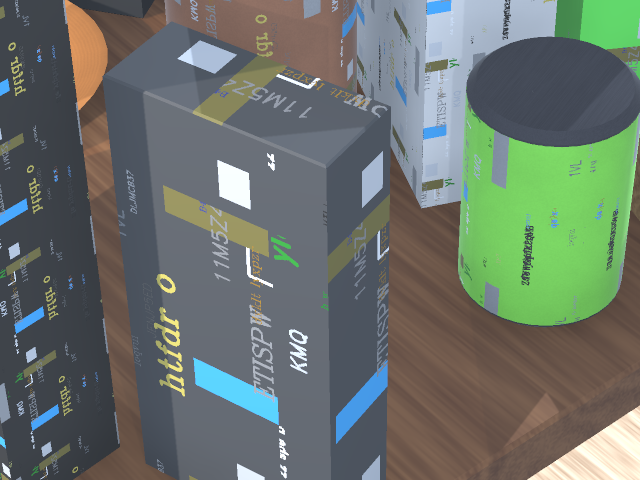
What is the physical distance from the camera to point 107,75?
645 millimetres

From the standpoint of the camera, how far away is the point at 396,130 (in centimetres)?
91.3

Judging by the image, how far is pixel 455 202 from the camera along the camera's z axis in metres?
0.899

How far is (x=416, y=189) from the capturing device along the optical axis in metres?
0.897

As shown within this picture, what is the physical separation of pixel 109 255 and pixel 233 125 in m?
0.264

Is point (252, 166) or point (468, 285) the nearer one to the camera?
point (252, 166)

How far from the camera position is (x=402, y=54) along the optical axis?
87.5 centimetres

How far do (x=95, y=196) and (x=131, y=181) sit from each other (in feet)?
0.785

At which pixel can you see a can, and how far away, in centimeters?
(547, 180), 77.4 centimeters

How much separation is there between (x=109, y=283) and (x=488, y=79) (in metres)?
0.201

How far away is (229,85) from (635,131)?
21.4cm

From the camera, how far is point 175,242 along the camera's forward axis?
676 millimetres

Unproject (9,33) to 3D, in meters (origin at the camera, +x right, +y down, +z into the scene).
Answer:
(-0.103, -0.068, 0.625)

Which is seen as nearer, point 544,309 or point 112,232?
point 544,309

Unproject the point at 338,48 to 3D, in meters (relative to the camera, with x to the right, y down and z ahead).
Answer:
(0.008, -0.086, 0.851)

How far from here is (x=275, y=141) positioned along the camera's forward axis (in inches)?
24.25

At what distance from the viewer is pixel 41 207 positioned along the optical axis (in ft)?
2.221
